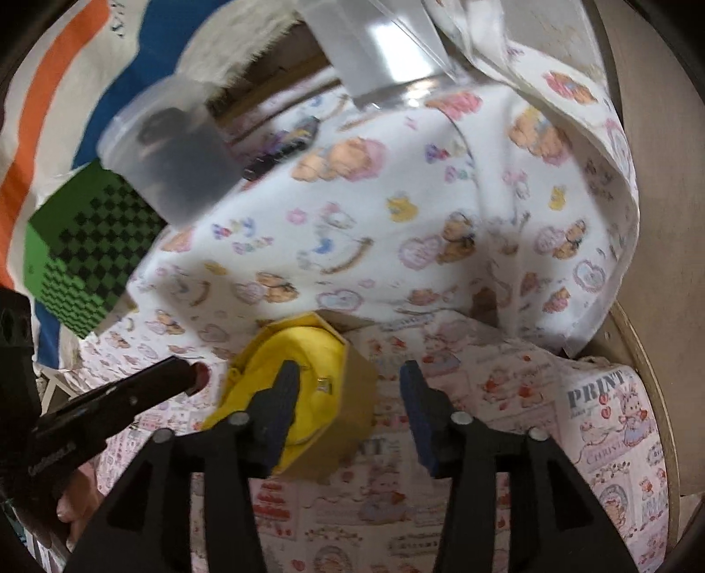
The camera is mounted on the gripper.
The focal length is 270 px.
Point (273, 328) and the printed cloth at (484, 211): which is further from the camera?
point (273, 328)
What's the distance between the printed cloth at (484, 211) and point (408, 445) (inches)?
6 in
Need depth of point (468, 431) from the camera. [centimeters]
7 cm
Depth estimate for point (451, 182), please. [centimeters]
13 cm
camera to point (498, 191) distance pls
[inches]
4 in
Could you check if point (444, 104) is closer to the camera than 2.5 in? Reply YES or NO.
NO
